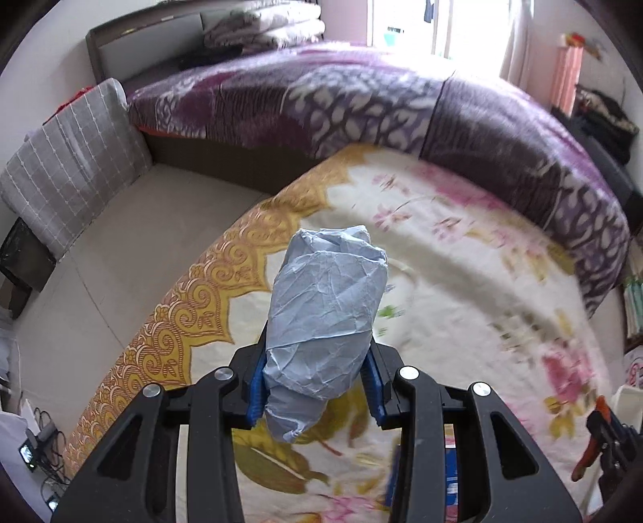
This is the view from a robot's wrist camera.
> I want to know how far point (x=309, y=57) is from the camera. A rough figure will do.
676 millimeters.
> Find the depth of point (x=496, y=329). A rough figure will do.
197 millimeters.
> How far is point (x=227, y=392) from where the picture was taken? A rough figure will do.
69 millimeters.
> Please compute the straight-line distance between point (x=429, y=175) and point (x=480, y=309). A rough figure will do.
220 millimeters.
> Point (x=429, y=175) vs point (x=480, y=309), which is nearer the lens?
Point (x=480, y=309).
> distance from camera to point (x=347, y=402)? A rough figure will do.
175 millimeters.
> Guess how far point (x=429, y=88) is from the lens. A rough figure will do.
354 millimeters.
